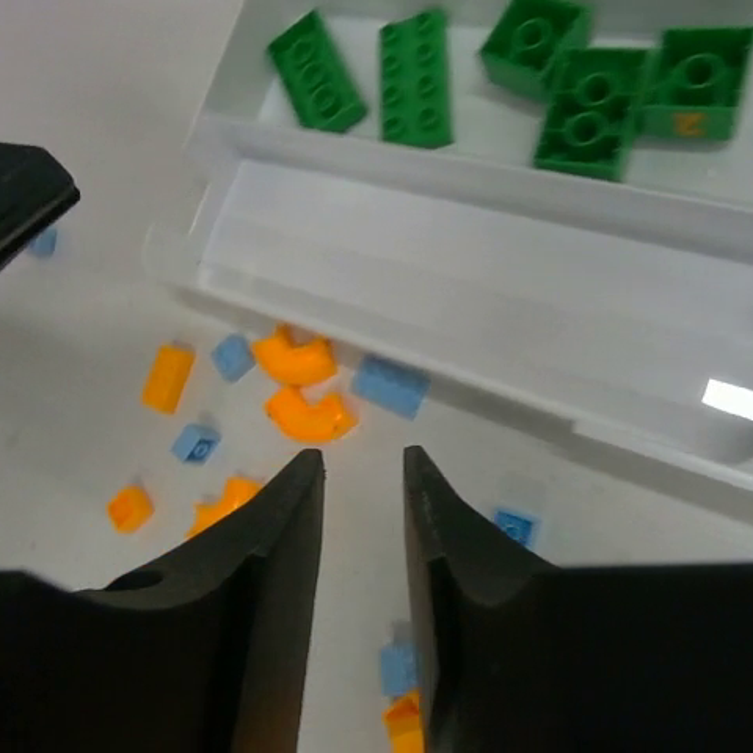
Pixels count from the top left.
Looking at the picture, what's the actual width of the small orange brick seen at (132, 509)?
[A] 0.6 cm
[B] 2.2 cm
[C] 4.2 cm
[D] 1.1 cm
B
Say how far the small orange brick seen at (132, 509) is from the green brick seen at (327, 102).
[A] 36.9 cm
[B] 12.4 cm
[C] 63.8 cm
[D] 21.4 cm
D
